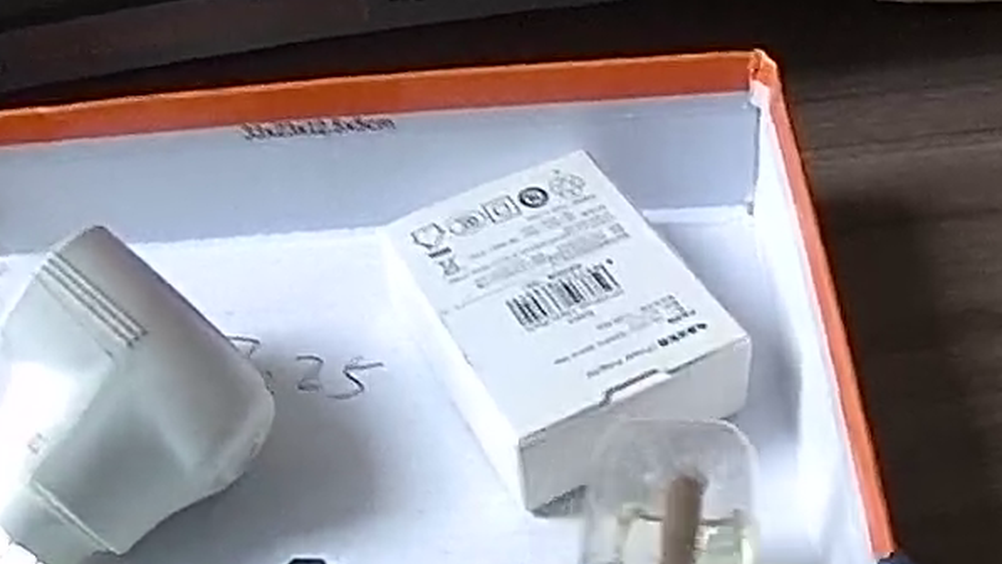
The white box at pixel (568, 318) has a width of 61 mm.
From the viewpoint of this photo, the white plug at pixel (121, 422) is 245 mm away.
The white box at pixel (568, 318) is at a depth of 279 mm.
